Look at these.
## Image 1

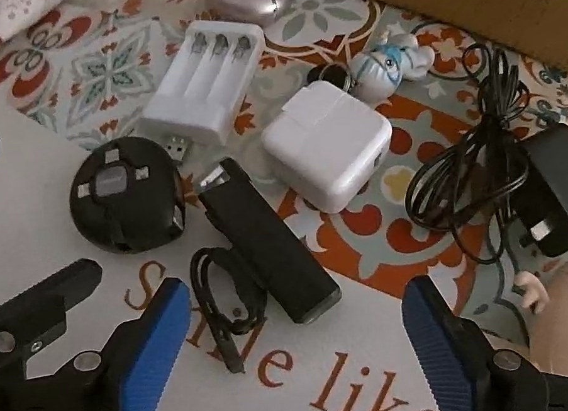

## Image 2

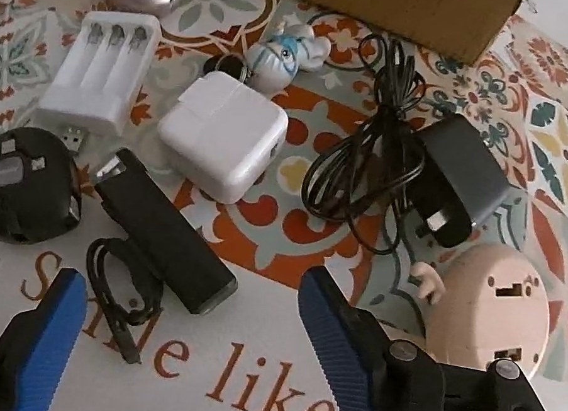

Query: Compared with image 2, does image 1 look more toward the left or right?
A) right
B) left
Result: B)
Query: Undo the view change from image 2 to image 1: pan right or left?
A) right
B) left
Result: A)
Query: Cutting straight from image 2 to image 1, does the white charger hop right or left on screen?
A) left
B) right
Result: B)
